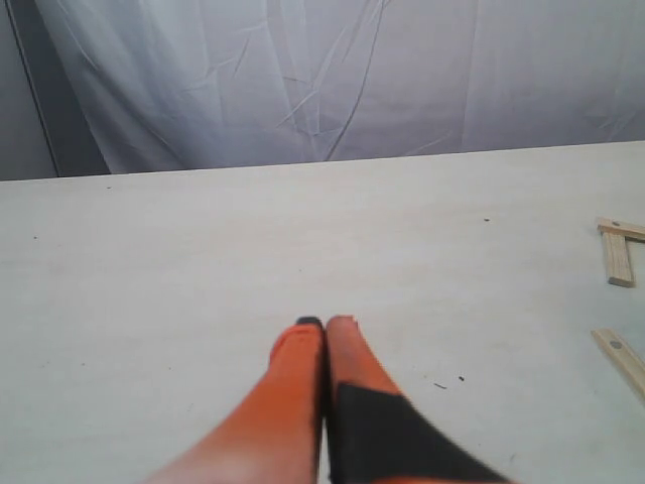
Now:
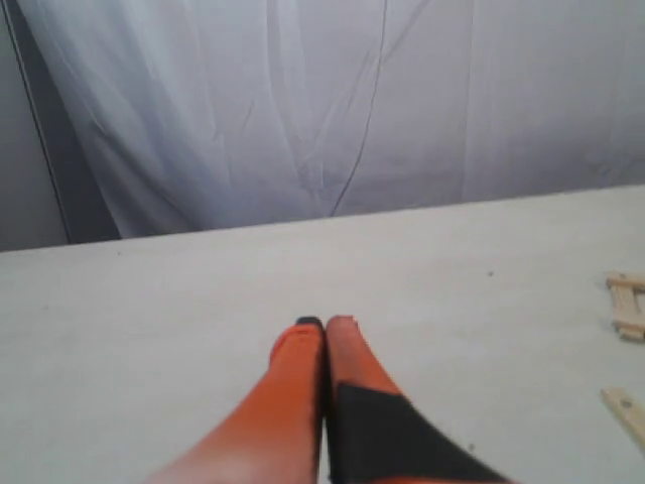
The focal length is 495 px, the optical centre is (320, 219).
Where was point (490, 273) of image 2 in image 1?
[485, 220]
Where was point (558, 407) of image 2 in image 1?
[547, 346]
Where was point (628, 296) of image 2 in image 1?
[619, 243]
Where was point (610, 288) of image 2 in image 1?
[601, 235]
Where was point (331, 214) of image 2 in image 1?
[327, 158]
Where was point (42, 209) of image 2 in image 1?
[29, 143]
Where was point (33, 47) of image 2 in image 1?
out of view
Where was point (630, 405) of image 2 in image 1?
[619, 346]
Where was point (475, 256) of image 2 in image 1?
[471, 203]
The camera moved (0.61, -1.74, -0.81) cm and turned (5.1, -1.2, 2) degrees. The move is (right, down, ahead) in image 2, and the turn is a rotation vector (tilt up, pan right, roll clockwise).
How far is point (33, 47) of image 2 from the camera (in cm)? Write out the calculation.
Same point in image 1: out of view, so can't triangulate
Depth by eye ~ 82.3 cm
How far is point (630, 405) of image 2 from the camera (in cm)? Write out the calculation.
Same point in image 1: (619, 346)
Lens distortion: small
Without the rotation = (619, 346) rotated by (-5.1, 1.2, -2) degrees = (647, 385)
Shift in y = 385 - 405 = -20 px
Pixels from centre = 385 - 219 = 166 px
Depth = (focal length * move down - pixels from centre * move ahead) / shift = (495 * (-1.74) - 166 * (-0.81)) / (-20) = (-861.3 - (-134.46)) / (-20) = -726.84 / (-20) = 36.3 cm
